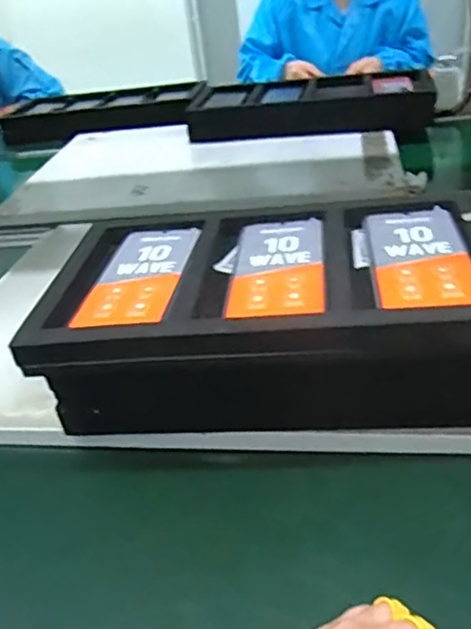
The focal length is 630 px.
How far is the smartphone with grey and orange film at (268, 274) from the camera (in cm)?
53.0
